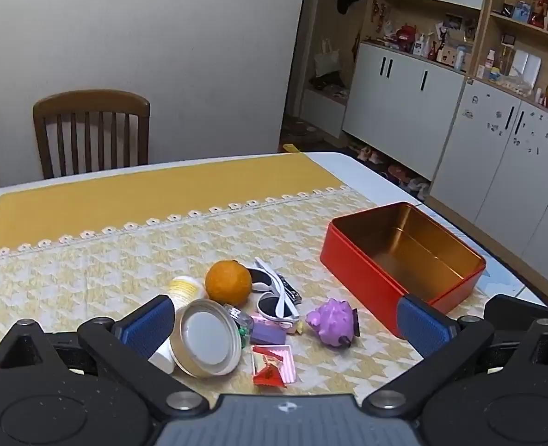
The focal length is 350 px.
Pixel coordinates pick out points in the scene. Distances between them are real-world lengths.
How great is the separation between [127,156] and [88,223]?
0.726 m

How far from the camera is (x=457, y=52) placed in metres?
1.896

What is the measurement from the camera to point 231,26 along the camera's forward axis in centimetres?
119.4

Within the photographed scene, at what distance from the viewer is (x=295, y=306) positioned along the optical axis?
0.412 meters

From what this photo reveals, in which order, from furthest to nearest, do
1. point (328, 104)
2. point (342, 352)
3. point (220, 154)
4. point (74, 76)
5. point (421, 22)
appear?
point (328, 104)
point (421, 22)
point (220, 154)
point (74, 76)
point (342, 352)

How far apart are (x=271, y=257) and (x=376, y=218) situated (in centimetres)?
18.0

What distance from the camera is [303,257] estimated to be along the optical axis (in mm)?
494

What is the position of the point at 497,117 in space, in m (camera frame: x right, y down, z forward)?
(1.338, -0.628, 1.692)

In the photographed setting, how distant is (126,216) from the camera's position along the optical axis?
0.511m

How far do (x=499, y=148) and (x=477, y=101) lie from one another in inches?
13.03

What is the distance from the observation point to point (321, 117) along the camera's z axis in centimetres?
309.2

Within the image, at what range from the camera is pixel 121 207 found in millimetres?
526

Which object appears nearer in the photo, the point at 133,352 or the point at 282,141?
the point at 133,352

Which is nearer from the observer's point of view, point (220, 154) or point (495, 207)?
point (220, 154)

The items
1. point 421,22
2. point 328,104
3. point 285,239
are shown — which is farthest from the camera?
point 328,104

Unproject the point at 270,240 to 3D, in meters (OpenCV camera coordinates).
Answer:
(-0.005, 0.026, 0.515)

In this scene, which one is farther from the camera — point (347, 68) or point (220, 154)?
point (347, 68)

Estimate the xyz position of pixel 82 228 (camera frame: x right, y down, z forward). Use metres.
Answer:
(-0.290, 0.010, 0.466)

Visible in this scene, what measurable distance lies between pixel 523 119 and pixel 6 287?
7.411 ft

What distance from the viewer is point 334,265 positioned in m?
0.466

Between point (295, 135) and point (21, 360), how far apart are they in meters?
3.024

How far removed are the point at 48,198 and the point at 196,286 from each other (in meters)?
0.362

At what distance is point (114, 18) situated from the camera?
946mm
